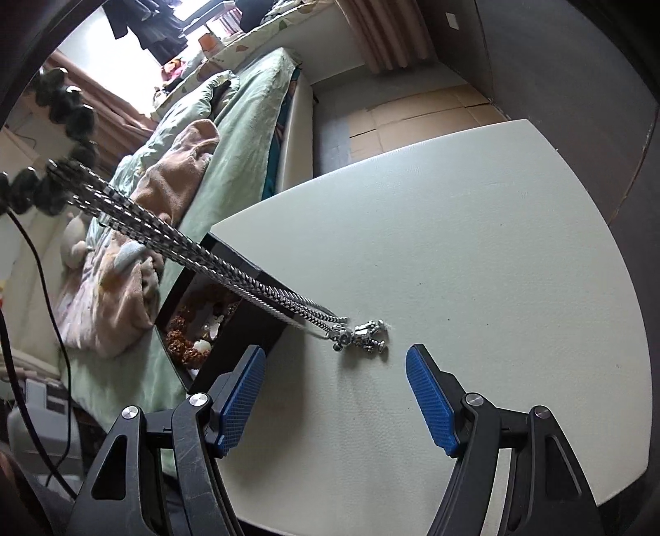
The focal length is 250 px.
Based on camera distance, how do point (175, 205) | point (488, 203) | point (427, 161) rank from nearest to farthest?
point (488, 203) → point (427, 161) → point (175, 205)

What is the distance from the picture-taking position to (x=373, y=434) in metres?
0.151

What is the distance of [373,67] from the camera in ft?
3.478

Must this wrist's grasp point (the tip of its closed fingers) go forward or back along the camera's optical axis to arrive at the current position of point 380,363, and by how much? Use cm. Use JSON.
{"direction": "forward", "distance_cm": 4.1}

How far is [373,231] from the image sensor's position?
214 mm

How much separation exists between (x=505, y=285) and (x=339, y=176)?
0.199 metres

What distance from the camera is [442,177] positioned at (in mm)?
202

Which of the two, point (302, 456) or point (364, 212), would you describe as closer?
point (302, 456)

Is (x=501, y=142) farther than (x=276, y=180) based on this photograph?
No

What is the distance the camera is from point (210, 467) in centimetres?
4.7

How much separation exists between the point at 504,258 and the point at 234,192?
43.1 cm

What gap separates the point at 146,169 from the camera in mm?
656

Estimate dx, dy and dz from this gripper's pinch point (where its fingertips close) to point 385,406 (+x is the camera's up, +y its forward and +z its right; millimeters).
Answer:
(-47, 26, 34)

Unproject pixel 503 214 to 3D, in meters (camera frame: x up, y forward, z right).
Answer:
(0.055, 0.164, 0.135)

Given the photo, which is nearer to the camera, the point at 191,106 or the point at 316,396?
the point at 316,396

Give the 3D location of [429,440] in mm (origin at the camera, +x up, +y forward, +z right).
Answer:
(-101, 133, 62)

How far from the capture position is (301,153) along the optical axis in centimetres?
78.3

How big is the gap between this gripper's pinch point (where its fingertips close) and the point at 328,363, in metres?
0.063

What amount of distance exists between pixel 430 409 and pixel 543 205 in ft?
0.612

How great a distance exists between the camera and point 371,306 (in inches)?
7.48

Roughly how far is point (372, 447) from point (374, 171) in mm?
246

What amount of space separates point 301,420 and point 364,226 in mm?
171

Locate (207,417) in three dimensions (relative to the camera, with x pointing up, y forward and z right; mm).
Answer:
(-44, 67, -41)

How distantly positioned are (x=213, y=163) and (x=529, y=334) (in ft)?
1.906

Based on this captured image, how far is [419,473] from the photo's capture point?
12.5cm

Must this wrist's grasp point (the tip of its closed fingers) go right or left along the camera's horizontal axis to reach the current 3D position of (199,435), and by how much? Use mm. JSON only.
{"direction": "left", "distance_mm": 40}

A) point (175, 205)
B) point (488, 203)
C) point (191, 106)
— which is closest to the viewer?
point (488, 203)
